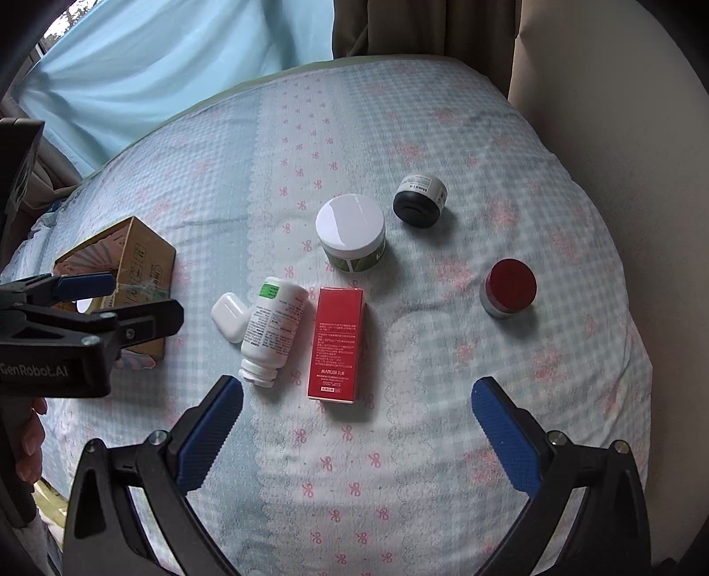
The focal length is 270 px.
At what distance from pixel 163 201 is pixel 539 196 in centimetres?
60.3

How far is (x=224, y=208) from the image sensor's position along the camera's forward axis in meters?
0.34

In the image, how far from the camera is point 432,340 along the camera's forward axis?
0.26m

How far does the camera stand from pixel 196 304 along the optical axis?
0.31 metres

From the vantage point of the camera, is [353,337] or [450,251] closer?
[353,337]

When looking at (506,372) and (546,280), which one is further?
(546,280)

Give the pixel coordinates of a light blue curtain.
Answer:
(177, 58)

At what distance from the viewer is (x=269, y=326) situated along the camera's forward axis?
0.797ft

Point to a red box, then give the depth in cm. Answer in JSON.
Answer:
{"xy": [338, 344], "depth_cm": 23.5}

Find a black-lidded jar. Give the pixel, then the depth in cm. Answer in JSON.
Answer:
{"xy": [420, 200], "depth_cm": 25.8}

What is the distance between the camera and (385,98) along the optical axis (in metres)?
0.38

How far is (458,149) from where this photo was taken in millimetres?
326

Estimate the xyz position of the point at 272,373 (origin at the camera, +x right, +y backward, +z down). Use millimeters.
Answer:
(-81, -251, 69)

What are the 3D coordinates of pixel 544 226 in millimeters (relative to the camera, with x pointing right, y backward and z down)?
(242, -275, -98)

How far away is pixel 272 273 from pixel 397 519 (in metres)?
0.30

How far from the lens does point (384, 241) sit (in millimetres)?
294

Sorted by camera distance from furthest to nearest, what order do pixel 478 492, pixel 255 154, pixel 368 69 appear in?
pixel 368 69 > pixel 255 154 > pixel 478 492

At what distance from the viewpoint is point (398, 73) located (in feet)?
1.33

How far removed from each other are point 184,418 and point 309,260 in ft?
0.81

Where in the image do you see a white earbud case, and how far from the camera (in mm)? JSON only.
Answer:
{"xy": [231, 316], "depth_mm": 282}

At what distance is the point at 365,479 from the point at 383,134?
444 millimetres

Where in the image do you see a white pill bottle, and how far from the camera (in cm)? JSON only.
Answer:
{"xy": [271, 329], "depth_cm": 24.3}

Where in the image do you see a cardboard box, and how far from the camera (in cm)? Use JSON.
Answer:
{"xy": [146, 257], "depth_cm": 27.2}
